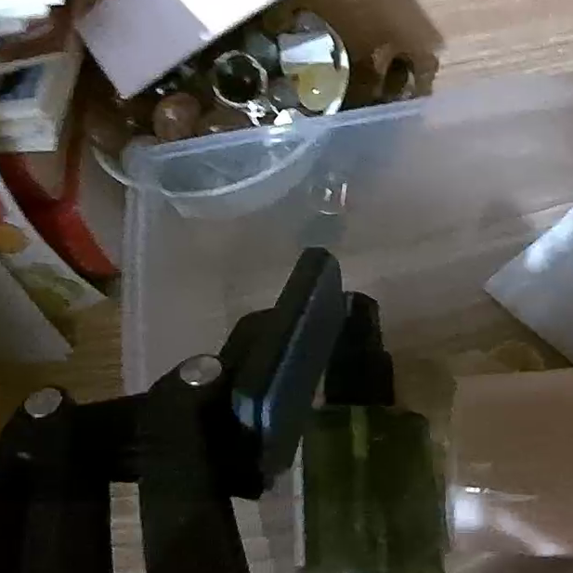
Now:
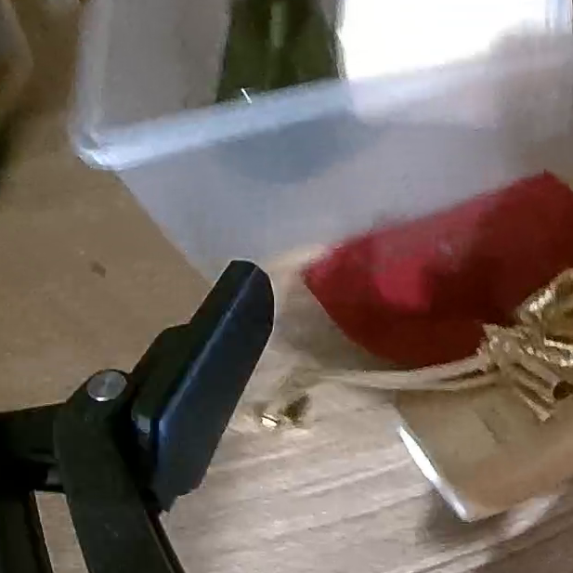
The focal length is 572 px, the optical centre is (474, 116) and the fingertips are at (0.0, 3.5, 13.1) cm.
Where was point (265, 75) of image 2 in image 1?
[355, 517]
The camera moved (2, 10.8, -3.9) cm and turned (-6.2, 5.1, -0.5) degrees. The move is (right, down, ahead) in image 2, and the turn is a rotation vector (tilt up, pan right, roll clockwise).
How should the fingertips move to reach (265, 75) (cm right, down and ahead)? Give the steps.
In image 1: (355, 517)
Lens distortion: too large to triangulate
Depth by eye ~ 15.7 cm
Right of the camera ~ -6.0 cm
Down from the camera ~ -1.2 cm
From the fingertips = (right, down, depth) - fingertips = (-6.0, -1.2, 15.7) - (0.0, 3.5, 13.1) = (-6.0, -4.7, 2.6) cm
Between the fingers? no
